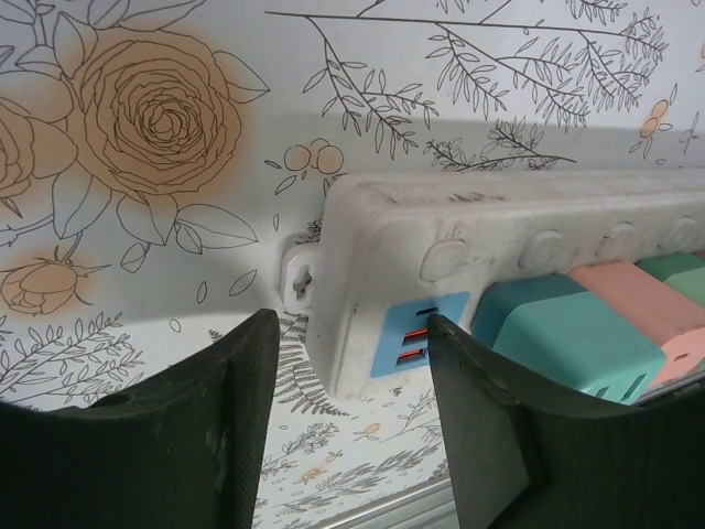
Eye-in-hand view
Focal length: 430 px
[INFO] the point at x=293, y=487 camera distance: 9.3 inches.
[INFO] the teal plug at pixel x=562, y=342–the blue USB panel at pixel x=413, y=336 distance: 1.9 inches.
[INFO] the teal plug at pixel x=562, y=342 depth from viewpoint: 5.1 inches.
